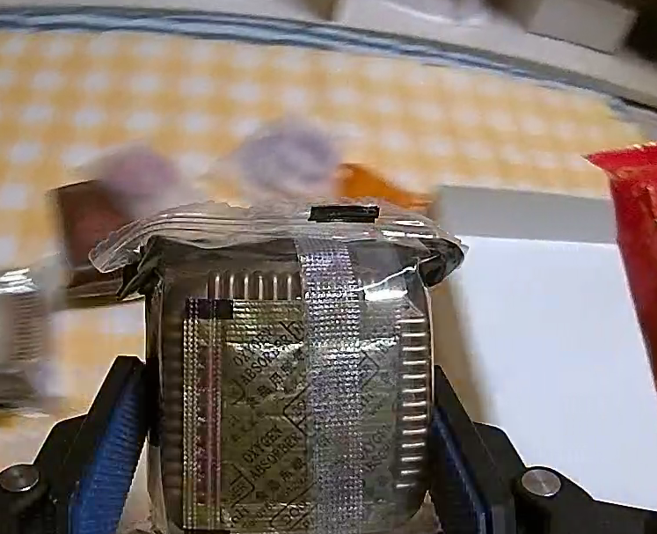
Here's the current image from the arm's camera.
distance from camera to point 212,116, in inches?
Approximately 15.9 inches.
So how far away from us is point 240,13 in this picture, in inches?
Somewhere near 19.9 inches.
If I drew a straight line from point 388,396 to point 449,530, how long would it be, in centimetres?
That's roughly 2.7 centimetres.
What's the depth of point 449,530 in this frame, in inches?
Approximately 3.4 inches.
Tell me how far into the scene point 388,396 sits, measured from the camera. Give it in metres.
Somewhere near 0.100 metres.
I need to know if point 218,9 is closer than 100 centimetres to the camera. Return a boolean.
true
